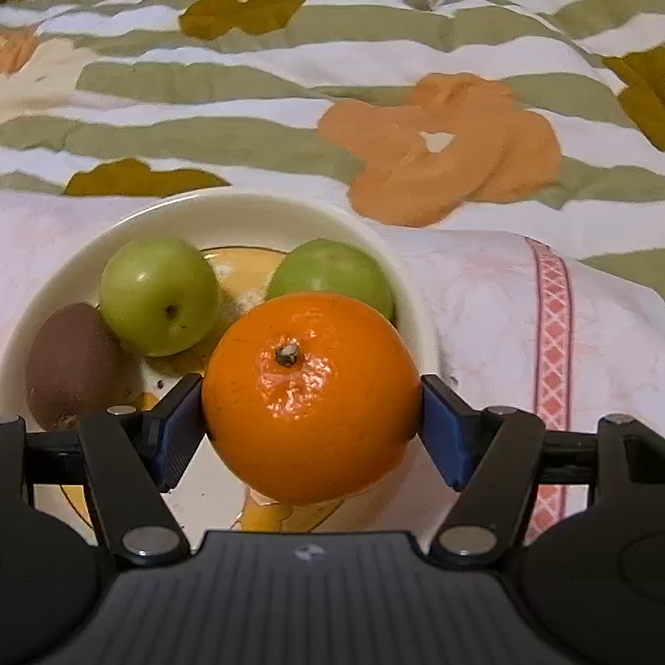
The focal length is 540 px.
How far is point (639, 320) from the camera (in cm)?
21.5
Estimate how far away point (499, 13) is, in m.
0.66
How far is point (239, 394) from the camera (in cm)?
11.6
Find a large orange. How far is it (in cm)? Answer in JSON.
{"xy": [313, 381], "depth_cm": 11.3}
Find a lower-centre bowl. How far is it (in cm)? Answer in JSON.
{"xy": [217, 217], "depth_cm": 27.2}
